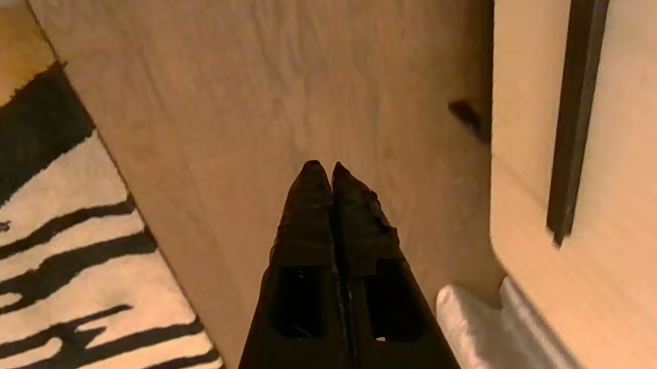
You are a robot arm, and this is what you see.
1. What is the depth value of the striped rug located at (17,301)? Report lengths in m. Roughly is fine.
approx. 0.64 m
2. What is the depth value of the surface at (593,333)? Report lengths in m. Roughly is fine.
approx. 0.46 m
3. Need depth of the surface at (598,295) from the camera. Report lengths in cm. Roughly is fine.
approx. 43 cm
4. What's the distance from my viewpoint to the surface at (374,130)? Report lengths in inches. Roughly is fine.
approx. 26 in
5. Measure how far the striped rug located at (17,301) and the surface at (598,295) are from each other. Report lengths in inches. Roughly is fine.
approx. 27 in
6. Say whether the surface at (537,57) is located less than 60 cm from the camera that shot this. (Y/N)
Y
